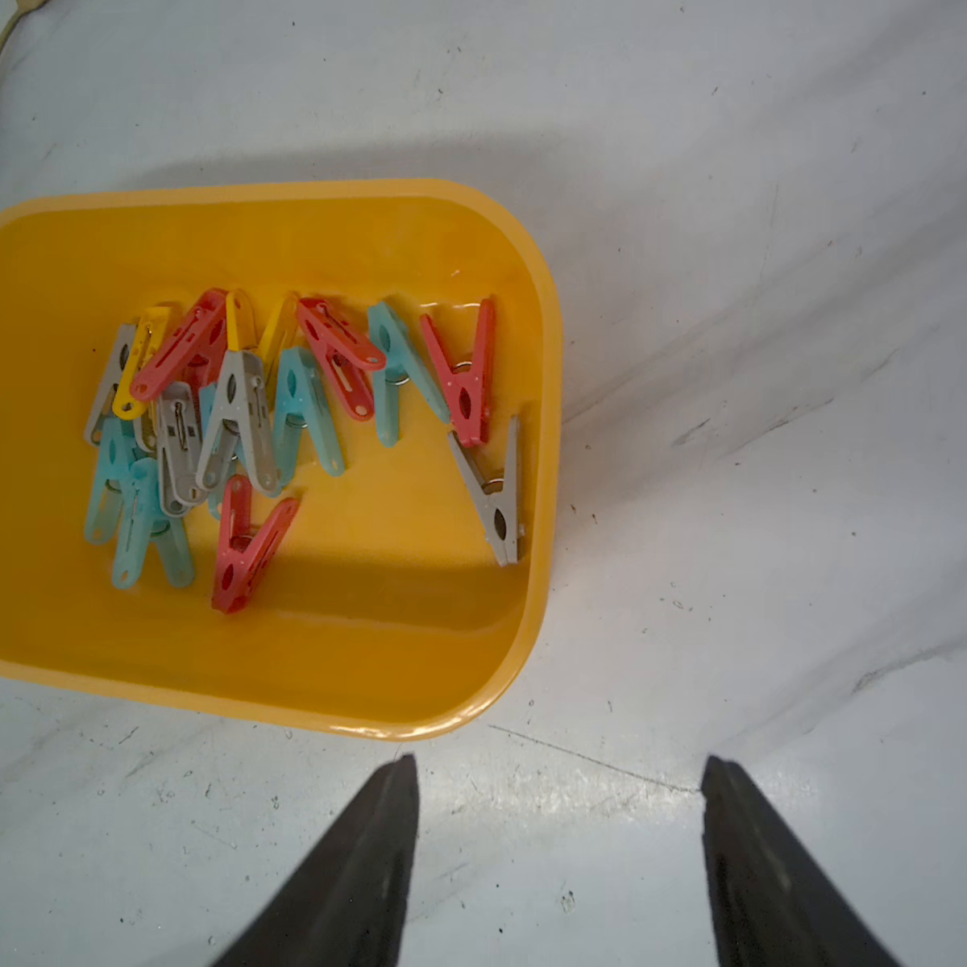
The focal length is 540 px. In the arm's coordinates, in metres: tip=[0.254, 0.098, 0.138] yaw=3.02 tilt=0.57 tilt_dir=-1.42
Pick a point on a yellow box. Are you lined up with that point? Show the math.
Yellow box: at (383, 636)
Where the gripper would land: (620, 645)
Offset right in the picture ≈ -0.102 m
Offset up in the picture ≈ 0.000 m
Picture right, in the arm's axes = (cos(yaw), sin(yaw)) = (cos(3.02), sin(3.02)) = (-0.993, 0.121)
Picture up, in the arm's axes = (-sin(yaw), cos(yaw)) = (-0.121, -0.993)
Move = offset right × picture right + offset up × picture up = -0.102 × (-0.993, 0.121) + 0.000 × (-0.121, -0.993) = (0.101, -0.012) m
Target = tip + move = (0.254, 0.098) + (0.101, -0.012) = (0.355, 0.086) m
Distance to move = √(0.101² + (-0.012)²) = 0.102 m
Lined up (within 0.02 m)? 0.102 ≥ 0.02, so no
